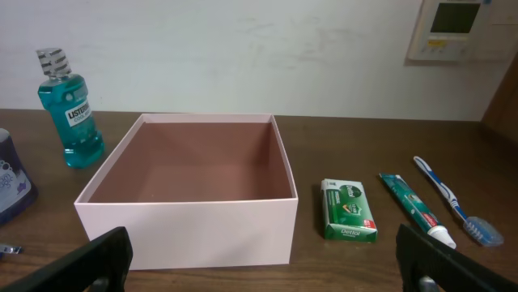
Operator: If the left half of the photo were blacked out, could you still see the green packet at x=348, y=216?
Robot: yes
Operator: Suppose a grasp at the current spot misses the green packet at x=348, y=216. Seen from the camera, which side of the green packet at x=348, y=216 did the empty grasp land on, right or left?
Robot: left
Operator: From the wrist camera's view, which side of the toothpaste tube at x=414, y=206 faces away from the gripper: right or left?
Robot: right
